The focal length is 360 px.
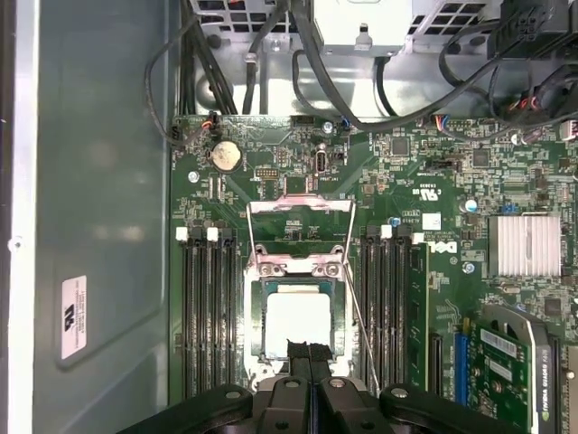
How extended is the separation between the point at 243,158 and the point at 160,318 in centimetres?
12.4

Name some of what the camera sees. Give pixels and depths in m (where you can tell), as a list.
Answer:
- hinged metal load plate (298, 264): 0.248 m
- thin lever wire (365, 337)
- cpu (297, 318): 0.245 m

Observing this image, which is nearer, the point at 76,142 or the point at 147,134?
the point at 76,142

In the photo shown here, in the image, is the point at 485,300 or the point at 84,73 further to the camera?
the point at 485,300

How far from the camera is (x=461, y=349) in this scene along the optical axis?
0.804 ft

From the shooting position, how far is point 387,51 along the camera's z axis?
18.0 cm

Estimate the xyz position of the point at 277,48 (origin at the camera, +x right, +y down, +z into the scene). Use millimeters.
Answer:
(-7, -131, 268)

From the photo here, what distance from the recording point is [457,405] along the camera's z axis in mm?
95

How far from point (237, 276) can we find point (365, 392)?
0.522 feet

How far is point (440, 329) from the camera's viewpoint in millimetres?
255

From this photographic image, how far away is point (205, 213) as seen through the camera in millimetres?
254

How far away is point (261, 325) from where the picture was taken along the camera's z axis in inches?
9.90

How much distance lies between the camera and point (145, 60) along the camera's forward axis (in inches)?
8.33

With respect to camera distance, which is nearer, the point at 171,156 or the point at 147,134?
the point at 147,134

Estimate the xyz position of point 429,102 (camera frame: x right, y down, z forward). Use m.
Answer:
(0.108, -0.091, 0.270)

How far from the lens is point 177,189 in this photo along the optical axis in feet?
0.835

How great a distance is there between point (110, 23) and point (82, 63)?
39 millimetres

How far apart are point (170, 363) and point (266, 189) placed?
14.1cm
